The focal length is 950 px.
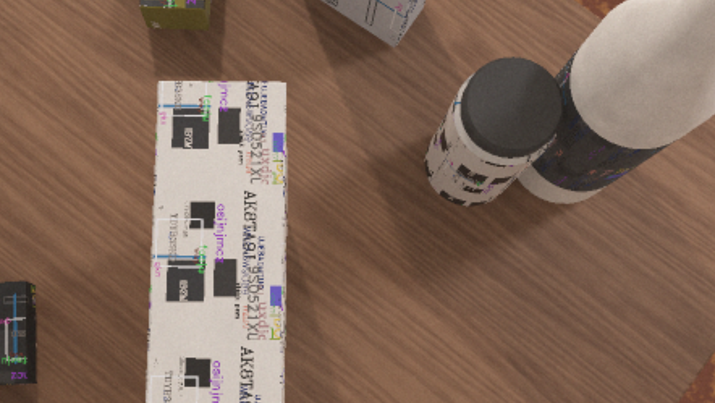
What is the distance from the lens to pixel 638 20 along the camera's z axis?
0.489 m

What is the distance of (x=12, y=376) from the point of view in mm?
611

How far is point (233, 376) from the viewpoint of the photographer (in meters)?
0.365

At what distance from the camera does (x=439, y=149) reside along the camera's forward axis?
62.3 centimetres

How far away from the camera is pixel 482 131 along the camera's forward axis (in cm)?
54.5

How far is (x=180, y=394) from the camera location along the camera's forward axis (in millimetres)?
362

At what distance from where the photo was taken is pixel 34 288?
0.647 meters

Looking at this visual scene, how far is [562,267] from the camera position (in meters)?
0.681

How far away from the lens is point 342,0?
68.7cm
